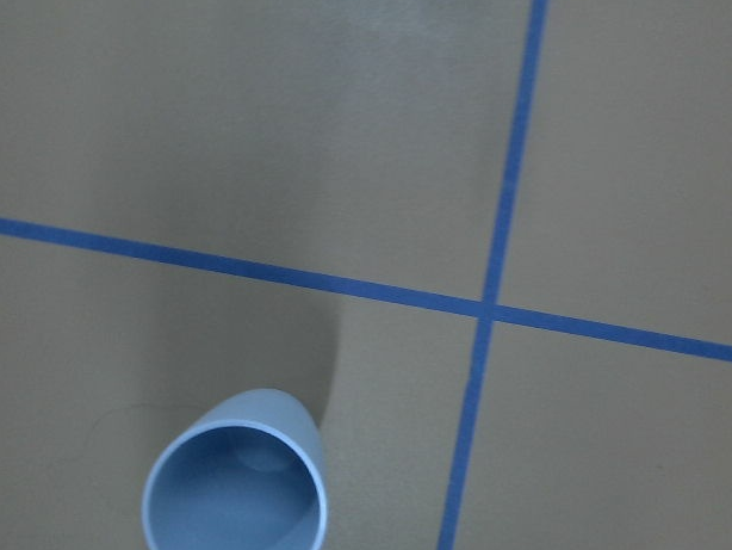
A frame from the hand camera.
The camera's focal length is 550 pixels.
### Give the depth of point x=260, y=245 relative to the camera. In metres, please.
0.336

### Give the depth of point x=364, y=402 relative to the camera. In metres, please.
0.343

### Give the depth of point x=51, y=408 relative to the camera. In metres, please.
0.336

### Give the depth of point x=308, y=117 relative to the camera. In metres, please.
0.334

